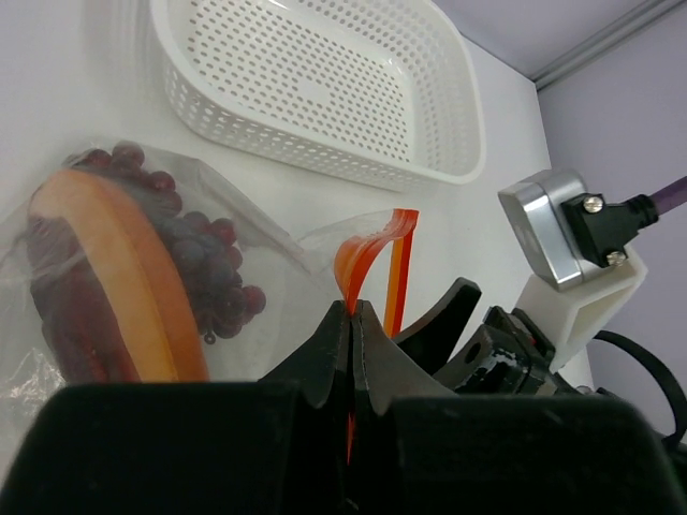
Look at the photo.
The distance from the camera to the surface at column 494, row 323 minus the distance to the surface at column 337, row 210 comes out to -26.5 centimeters.
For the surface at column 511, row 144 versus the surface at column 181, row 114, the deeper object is the surface at column 511, row 144.
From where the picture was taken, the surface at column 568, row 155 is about 76.6 centimeters away.
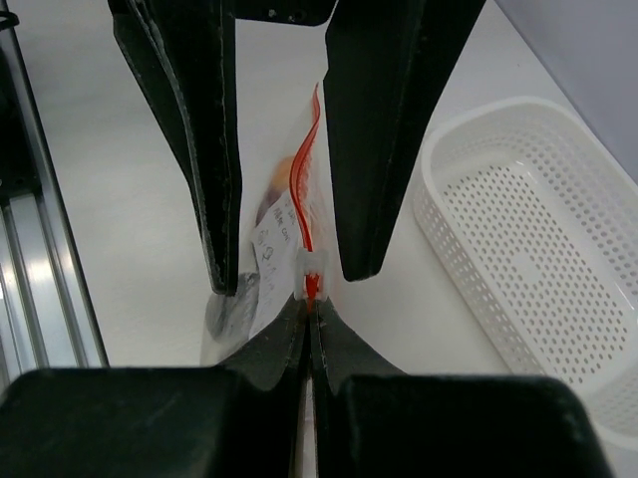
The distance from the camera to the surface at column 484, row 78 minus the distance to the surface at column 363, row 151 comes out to 48.7 centimeters.
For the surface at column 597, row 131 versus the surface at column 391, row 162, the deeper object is the surface at column 597, row 131.
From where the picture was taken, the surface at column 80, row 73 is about 45.0 centimeters away.
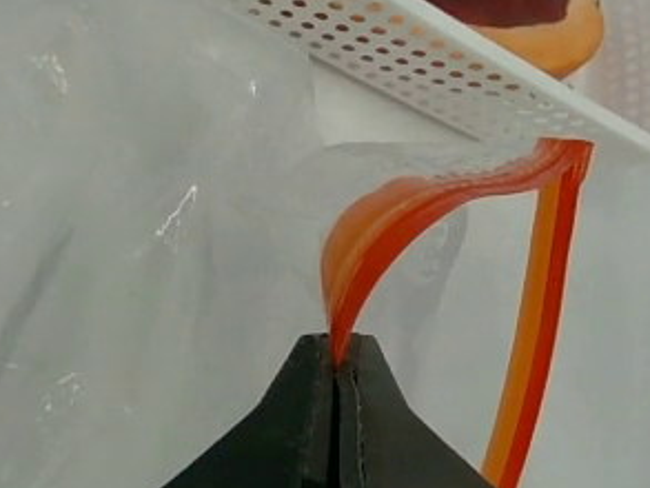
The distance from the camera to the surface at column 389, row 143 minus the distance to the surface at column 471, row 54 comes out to 7.4 centimeters.
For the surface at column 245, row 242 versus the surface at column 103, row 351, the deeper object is the surface at column 245, row 242.
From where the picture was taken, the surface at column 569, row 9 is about 50.9 centimeters away.
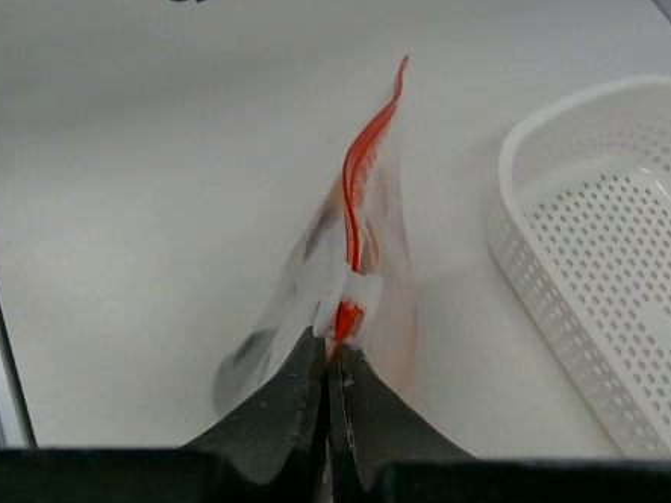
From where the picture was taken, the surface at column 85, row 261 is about 41.9 centimeters away.
